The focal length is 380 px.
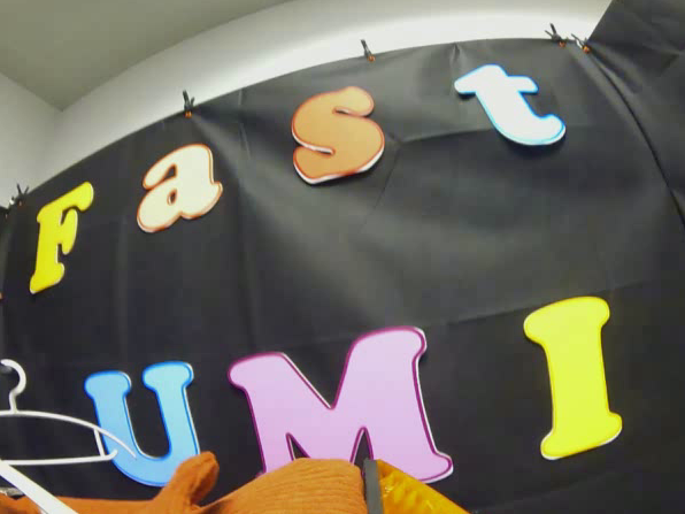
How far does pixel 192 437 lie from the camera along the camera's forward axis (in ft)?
1.77

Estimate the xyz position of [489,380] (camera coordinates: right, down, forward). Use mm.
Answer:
(212, 198, 469)

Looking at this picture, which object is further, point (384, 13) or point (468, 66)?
point (384, 13)

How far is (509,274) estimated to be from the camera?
52.5cm

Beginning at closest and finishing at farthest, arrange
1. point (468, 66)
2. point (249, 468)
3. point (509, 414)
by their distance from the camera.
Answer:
point (509, 414), point (249, 468), point (468, 66)

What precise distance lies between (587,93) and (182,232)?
3.245 ft

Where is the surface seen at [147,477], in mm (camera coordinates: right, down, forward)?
(-396, 484, 520)

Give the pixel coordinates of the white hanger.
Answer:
(10, 492)

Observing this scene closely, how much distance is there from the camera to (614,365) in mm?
425

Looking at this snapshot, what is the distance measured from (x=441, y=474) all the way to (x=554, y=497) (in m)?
0.20

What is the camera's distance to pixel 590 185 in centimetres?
55.3

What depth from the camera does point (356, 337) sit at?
1.794 ft

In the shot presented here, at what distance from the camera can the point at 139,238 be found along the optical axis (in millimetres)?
724

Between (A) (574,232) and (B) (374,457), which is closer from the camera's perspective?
(B) (374,457)

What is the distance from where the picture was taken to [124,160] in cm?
84.9

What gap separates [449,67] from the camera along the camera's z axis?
743 mm

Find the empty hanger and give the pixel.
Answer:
[39, 427]

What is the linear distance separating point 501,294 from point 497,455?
10.92 inches

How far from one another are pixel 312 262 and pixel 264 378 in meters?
0.23
